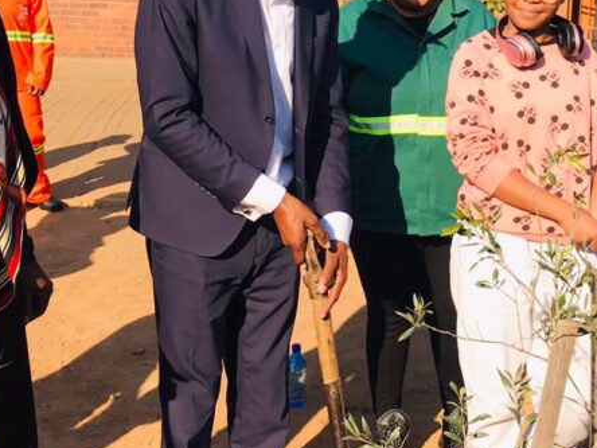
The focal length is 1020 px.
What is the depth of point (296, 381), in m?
3.992
